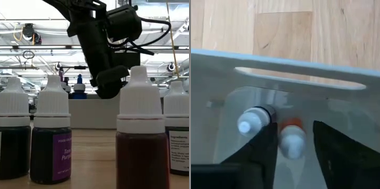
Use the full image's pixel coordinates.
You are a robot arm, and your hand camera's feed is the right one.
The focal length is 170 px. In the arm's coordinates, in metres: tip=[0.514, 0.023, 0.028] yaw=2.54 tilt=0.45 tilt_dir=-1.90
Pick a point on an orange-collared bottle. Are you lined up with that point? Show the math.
Orange-collared bottle: pixel (291, 141)
Spot straight below the gripper: (294, 126)
Offset right in the image ≈ 0.000 m
Offset up in the image ≈ -0.006 m
Image right, in the arm's axes = (cos(yaw), sin(yaw)) = (cos(2.54), sin(2.54)) = (-0.824, 0.566)
Image up, in the arm's axes = (-sin(yaw), cos(yaw)) = (-0.566, -0.824)
Move = offset right · image right + offset up · image up = 0.000 · (-0.824, 0.566) + (-0.006) · (-0.566, -0.824) = (0.003, 0.005) m
Target = tip + move = (0.514, 0.023) + (0.003, 0.005) = (0.517, 0.028) m
Distance to move = √(0.003² + 0.005²) = 0.006 m
Lined up (within 0.02 m)? 0.006 < 0.02, so yes
